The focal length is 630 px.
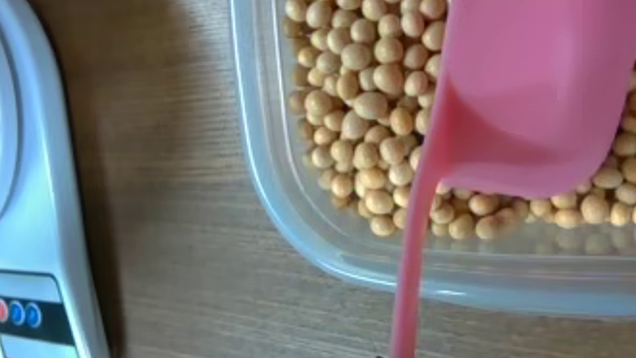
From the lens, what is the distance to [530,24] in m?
0.108

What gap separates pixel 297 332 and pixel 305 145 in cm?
12.0

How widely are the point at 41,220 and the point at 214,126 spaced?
103mm

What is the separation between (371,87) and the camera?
15.8 cm

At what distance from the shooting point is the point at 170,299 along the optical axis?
306 mm

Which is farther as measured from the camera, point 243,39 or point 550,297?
point 243,39

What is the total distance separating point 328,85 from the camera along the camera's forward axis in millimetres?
160

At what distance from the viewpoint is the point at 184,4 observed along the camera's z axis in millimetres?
274

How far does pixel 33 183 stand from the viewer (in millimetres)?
311

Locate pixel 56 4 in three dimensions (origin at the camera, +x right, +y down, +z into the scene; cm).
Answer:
(-12.5, -8.5, 31.8)

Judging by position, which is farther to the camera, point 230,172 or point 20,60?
point 20,60

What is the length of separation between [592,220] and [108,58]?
0.236 metres

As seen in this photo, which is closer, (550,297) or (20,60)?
(550,297)

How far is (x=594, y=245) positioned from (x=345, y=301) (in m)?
0.127

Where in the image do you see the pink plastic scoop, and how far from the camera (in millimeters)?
[538,35], 108 millimeters

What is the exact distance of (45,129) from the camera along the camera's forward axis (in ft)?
1.000

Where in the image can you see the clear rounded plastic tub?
(598, 281)

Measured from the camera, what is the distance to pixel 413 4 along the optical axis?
15.1 cm

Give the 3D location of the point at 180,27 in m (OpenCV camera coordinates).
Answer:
(-0.058, -0.065, 0.277)
